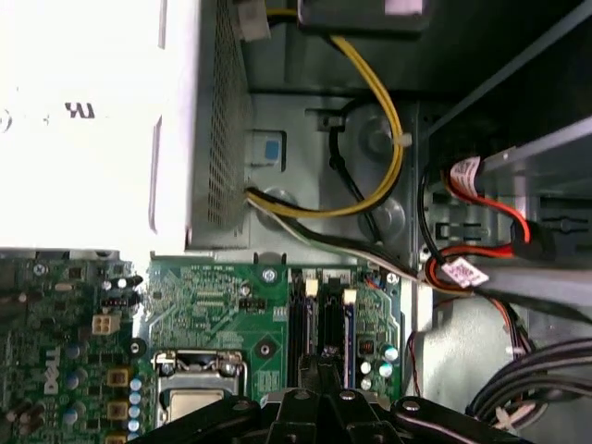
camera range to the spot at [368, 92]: 22.8cm.
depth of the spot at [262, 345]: 21.5cm.
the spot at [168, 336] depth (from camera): 21.4cm.
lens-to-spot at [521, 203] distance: 23.3cm.
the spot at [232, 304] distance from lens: 21.6cm.
